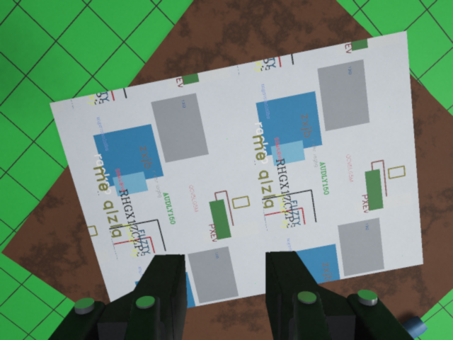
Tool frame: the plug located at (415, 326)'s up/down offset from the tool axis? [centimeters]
Just 15.3 cm down.

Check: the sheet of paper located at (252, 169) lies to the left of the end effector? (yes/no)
No.

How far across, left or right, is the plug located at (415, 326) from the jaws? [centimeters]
From here, 18.2 cm right.

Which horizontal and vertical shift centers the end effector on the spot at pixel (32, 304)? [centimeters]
Shift 18.1 cm left and 13.2 cm down.

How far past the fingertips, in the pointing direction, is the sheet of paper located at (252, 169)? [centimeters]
The sheet of paper located at (252, 169) is 18.4 cm ahead.

